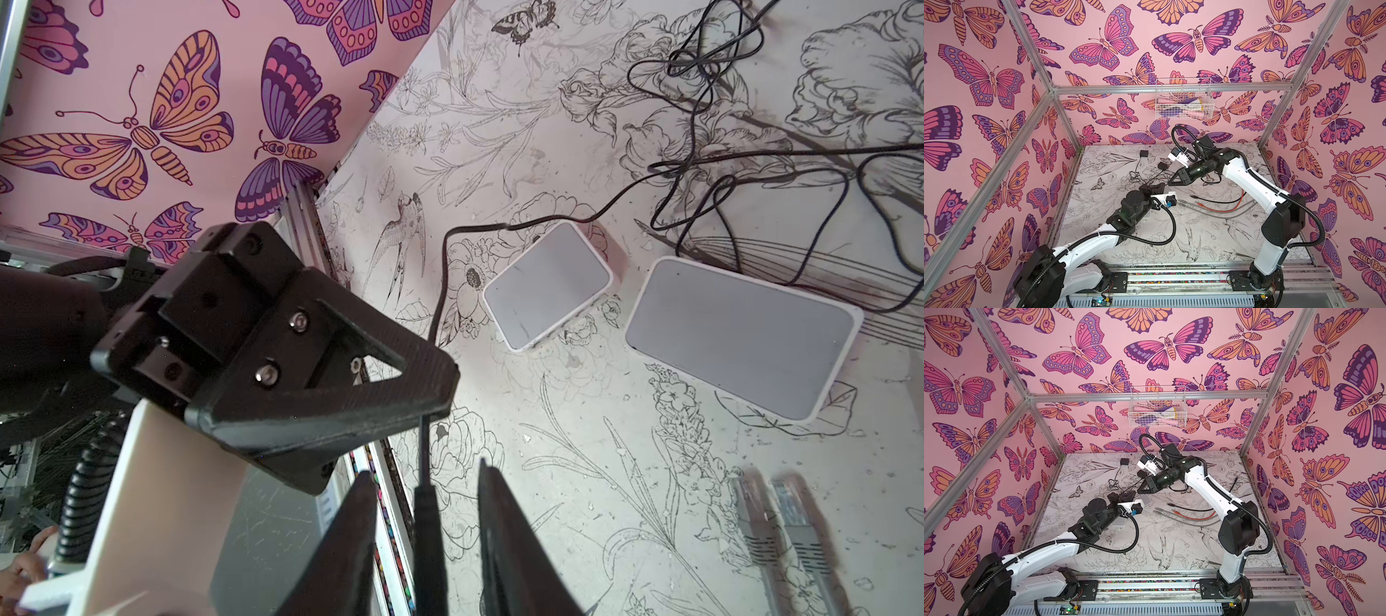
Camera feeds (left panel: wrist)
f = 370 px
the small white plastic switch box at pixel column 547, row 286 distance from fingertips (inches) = 9.9
